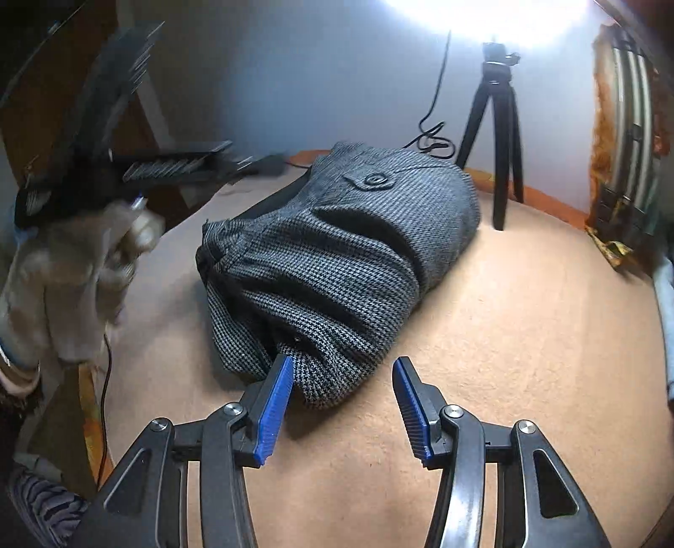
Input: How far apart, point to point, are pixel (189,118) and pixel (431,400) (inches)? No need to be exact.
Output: 49 in
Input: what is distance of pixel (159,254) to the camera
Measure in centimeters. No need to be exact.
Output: 37 cm
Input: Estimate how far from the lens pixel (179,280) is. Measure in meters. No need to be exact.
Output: 0.31 m
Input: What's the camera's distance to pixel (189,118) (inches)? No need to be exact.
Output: 32 in
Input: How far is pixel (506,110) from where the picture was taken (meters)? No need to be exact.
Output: 0.17 m
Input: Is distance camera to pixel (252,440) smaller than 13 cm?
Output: Yes
